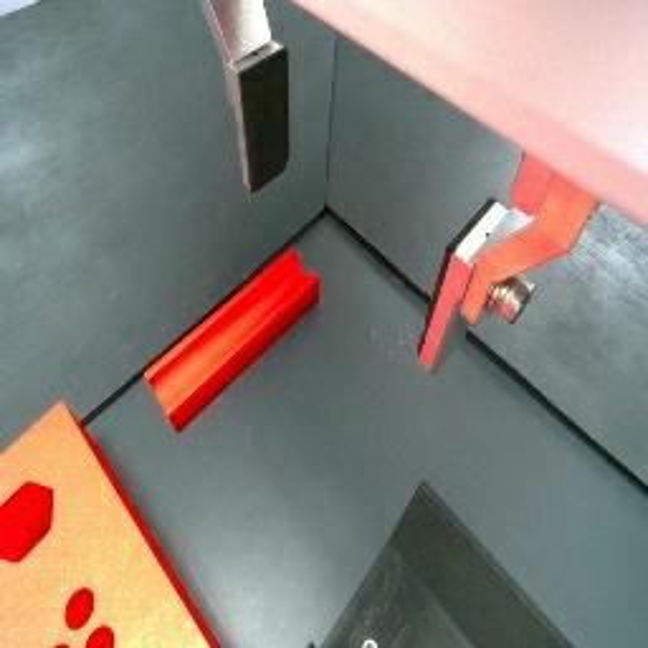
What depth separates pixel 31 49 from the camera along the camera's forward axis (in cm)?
27.7

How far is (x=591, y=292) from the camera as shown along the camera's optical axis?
0.959 feet

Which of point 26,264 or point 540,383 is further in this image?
point 540,383

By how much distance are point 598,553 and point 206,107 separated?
390 millimetres

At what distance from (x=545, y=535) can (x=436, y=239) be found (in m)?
0.191

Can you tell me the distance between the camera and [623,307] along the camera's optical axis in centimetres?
28.2

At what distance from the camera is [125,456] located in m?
0.296

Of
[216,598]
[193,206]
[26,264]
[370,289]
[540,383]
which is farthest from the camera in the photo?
[370,289]

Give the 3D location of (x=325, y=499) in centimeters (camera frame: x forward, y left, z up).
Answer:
(28.1, -0.6, -9.2)

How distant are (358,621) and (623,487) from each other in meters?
0.207

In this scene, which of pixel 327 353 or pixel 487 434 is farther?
pixel 327 353

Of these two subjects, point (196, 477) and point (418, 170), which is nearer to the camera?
point (196, 477)

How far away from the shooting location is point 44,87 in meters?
0.281

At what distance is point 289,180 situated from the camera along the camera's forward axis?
384 millimetres

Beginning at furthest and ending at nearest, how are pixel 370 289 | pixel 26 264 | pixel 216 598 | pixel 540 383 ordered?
pixel 370 289 > pixel 540 383 > pixel 26 264 > pixel 216 598

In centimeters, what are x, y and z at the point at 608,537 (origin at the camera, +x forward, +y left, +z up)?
(26.8, -20.0, -10.8)

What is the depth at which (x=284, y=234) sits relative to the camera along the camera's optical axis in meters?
0.384

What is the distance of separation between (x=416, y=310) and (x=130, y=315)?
0.243m

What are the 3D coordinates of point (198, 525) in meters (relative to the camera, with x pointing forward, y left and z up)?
(0.274, 0.081, -0.103)

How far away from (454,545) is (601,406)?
0.481 ft

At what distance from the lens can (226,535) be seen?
27.1 centimetres

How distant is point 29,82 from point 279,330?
22.5 centimetres

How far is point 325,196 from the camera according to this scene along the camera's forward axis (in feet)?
1.331
